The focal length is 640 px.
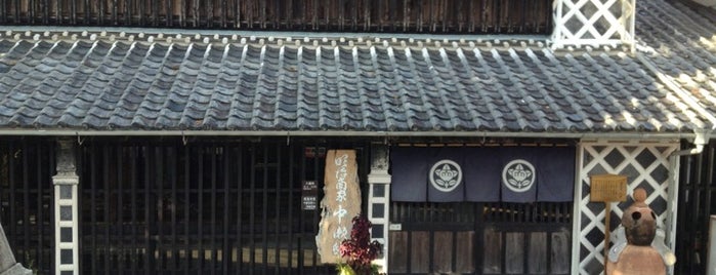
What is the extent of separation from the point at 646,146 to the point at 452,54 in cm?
315

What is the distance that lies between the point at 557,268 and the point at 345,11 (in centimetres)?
518

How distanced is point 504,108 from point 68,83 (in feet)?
18.9

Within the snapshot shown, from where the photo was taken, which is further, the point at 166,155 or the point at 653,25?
the point at 653,25

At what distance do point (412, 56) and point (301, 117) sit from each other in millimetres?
2754

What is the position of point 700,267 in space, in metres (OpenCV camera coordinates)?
(5.32, 2.02, 9.98)

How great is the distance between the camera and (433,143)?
909cm

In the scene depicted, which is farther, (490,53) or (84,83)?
(490,53)

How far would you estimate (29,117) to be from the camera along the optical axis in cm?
759

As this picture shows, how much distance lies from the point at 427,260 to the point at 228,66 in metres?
4.06

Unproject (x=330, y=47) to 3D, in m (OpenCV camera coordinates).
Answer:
(-0.44, -1.41, 10.09)

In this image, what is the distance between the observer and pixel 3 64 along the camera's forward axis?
8.86m

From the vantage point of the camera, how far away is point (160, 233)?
29.8ft

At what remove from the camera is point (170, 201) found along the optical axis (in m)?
9.05

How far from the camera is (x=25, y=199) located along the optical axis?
880 centimetres

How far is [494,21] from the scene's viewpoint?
34.9 feet

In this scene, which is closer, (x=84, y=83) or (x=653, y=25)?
(x=84, y=83)

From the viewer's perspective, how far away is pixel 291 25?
408 inches

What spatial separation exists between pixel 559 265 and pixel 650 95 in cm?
278

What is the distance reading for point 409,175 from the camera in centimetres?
916

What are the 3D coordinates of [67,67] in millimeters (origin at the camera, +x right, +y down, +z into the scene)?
(-4048, -976, 8930)
